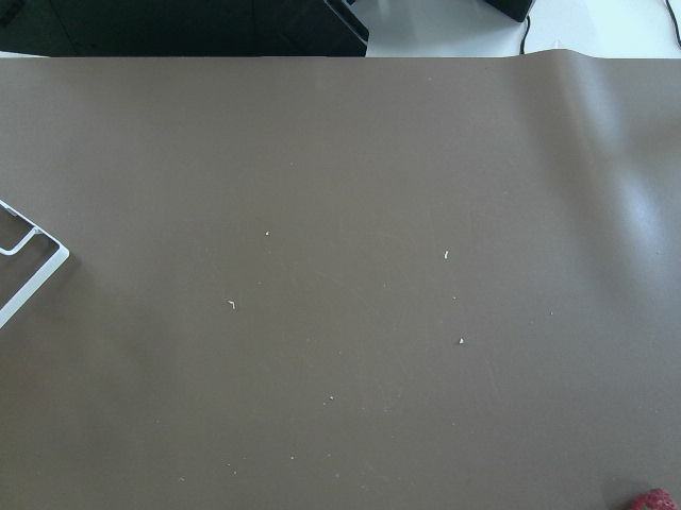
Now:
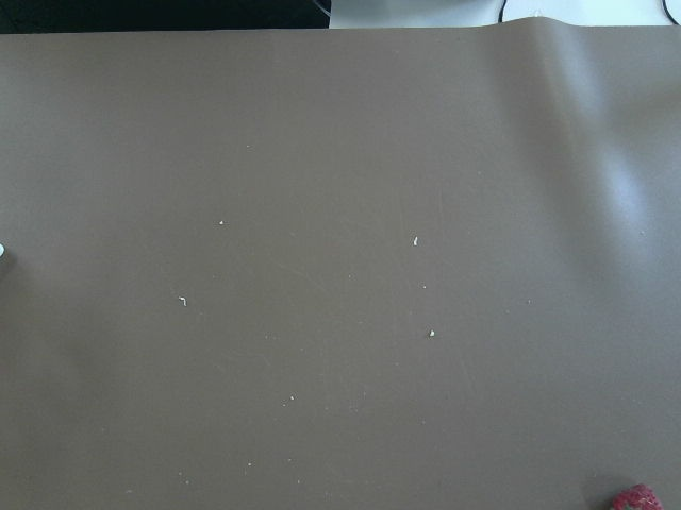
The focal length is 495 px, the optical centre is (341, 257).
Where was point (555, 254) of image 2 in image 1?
[577, 270]
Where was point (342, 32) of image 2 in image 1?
[378, 60]
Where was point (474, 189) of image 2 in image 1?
[500, 208]
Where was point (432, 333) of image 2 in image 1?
[461, 340]
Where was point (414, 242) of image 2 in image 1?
[445, 256]
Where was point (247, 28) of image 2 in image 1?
[290, 54]
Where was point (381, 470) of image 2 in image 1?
[414, 467]
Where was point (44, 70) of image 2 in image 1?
[106, 90]
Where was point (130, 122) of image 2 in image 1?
[184, 139]
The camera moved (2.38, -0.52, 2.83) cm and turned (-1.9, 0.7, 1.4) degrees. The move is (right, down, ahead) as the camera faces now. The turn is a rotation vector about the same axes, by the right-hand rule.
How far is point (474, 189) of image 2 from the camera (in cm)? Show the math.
Same point in image 1: (500, 208)
Lens distortion: small
Corrected for the turn = (500, 208) rotated by (1.9, -0.7, -1.4) degrees = (493, 188)
Shift in x = 493 - 474 = 19 px
Pixels from centre = 493 - 341 = 152 px
Depth = (focal length * move right - pixels from centre * move ahead) / shift = (495 * 2.38 - 152 * 2.83) / 19 = (1178.1 - 430.16) / 19 = 747.94 / 19 = 39.4 cm
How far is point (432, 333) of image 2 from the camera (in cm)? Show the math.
Same point in image 1: (461, 340)
Lens distortion: small
Corrected for the turn = (461, 340) rotated by (1.9, -0.7, -1.4) degrees = (456, 320)
Shift in x = 456 - 432 = 24 px
Pixels from centre = 456 - 341 = 115 px
Depth = (focal length * move right - pixels from centre * move ahead) / shift = (495 * 2.38 - 115 * 2.83) / 24 = (1178.1 - 325.45) / 24 = 852.65 / 24 = 35.5 cm
